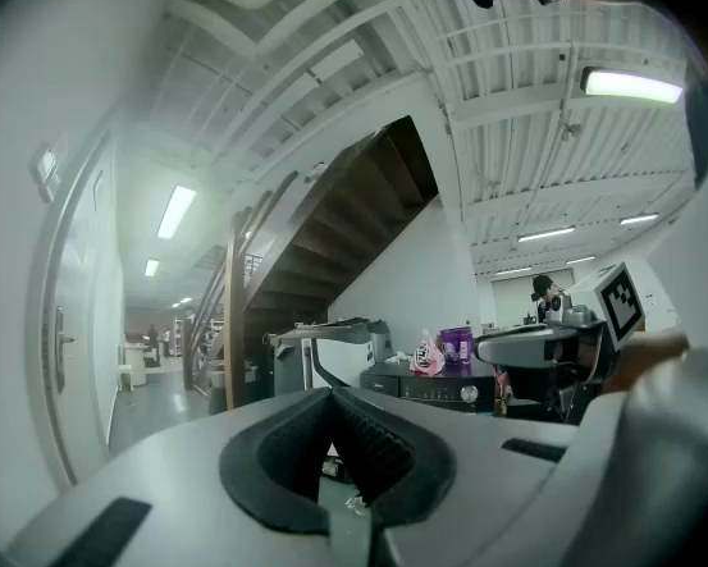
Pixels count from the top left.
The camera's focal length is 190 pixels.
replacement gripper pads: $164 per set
Q: camera to the point seen at (438, 387) distance pls
A: About 2.2 ft
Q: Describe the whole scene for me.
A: A fisheye view of a large white indoor space with exposed ceiling beams and bright strip lights. A dark wooden staircase rises in the middle, with a door and a long open area on the left. On the right there's a dark appliance with a purple container and a pink and white bag on top, plus another device carrying a black and white marker.
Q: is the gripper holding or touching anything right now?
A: It doesn't look like the gripper is holding anything.
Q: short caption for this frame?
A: Wrist-camera view of a workspace beside a staircase
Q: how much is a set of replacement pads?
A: $164
